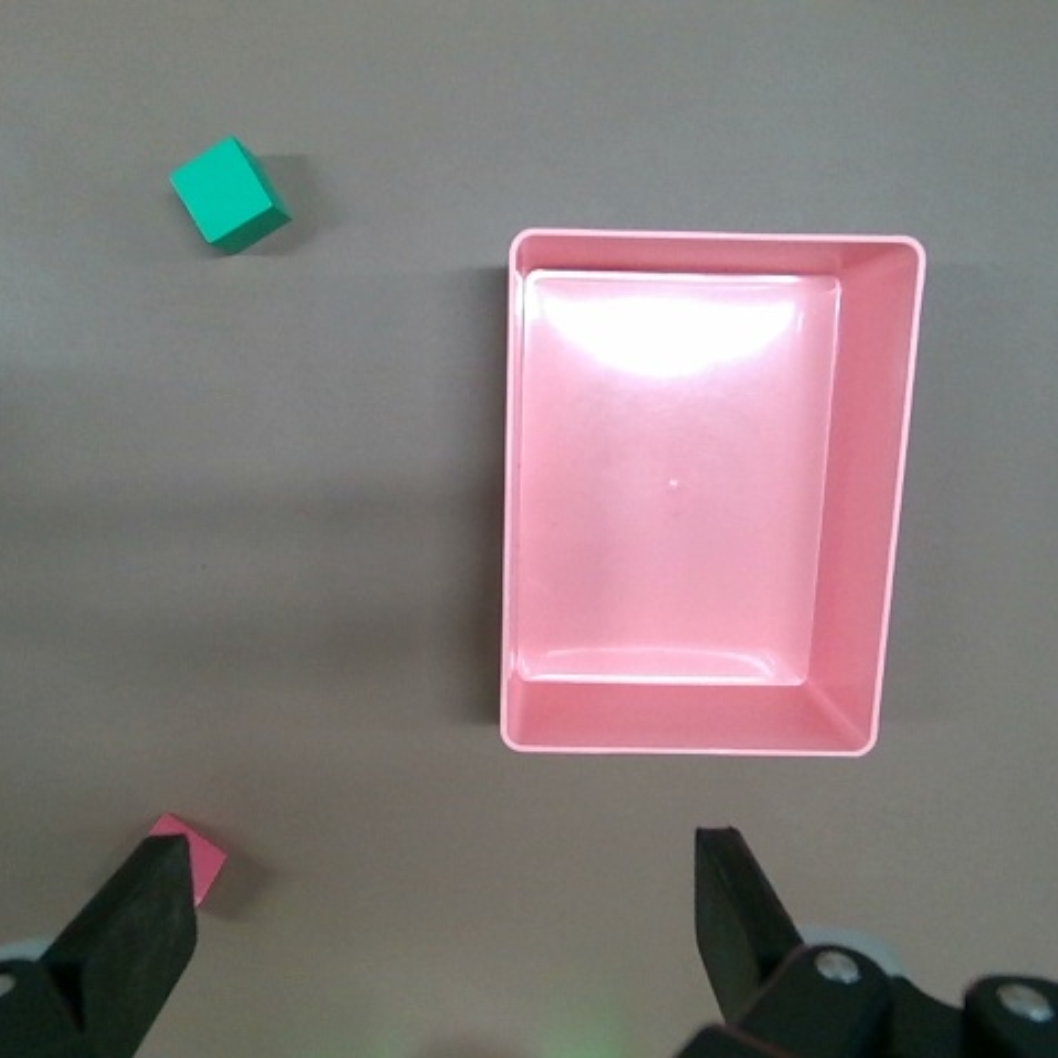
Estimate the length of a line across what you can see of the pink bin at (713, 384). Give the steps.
True span: about 32.5 cm
Edge pixels: (707, 753), (717, 233)
Span in pixels = sqrt((717 - 707)^2 + (753 - 233)^2) = 520 px
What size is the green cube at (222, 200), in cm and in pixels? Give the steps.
True span: about 5.5 cm
Edge pixels: (192, 219), (266, 175)
Span in pixels = sqrt((266 - 192)^2 + (219 - 175)^2) = 86 px
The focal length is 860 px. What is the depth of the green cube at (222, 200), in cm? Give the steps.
Distance = focal length * true span / span in pixels = 860 * 5.5 / 86 = 55.0 cm
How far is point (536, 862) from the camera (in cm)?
67.1
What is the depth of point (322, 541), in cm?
62.4
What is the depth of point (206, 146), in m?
0.573
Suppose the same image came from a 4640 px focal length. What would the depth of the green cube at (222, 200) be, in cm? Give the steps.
Distance = focal length * true span / span in pixels = 4640 * 5.5 / 86 = 296.7 cm
